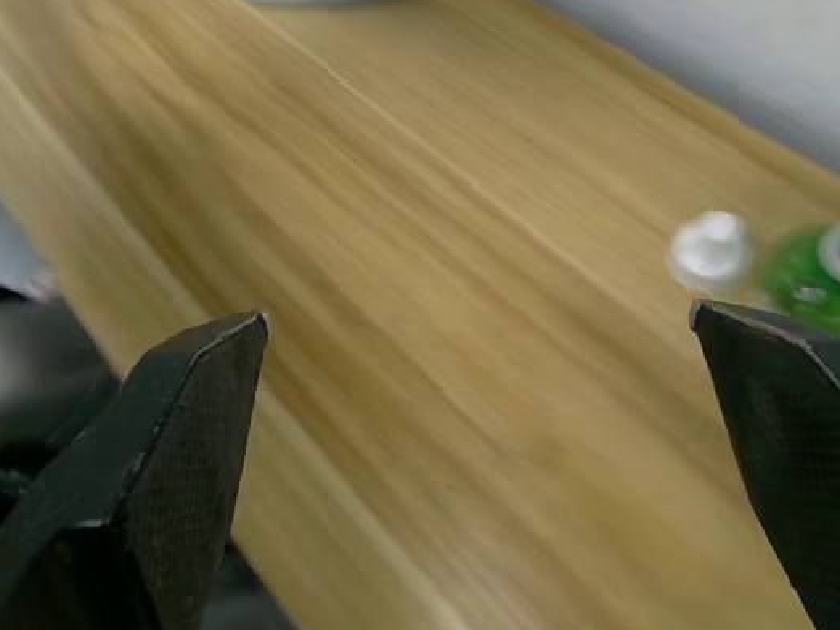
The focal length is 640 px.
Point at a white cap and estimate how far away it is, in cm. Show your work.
Location: (710, 253)
Endpoints: (670, 265), (747, 237)
Size in the image = sqrt((747 - 670)**2 + (265 - 237)**2) = 82 px
Real size ~ 3.1 cm
Distance from the camera = focal length * real size / size in the image = 640 * 3.1 / 82 = 24.2 cm
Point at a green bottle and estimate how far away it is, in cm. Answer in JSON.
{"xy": [813, 282], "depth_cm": 22.0}
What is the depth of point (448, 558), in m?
0.25
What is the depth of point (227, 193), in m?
0.34
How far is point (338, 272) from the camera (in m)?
0.30
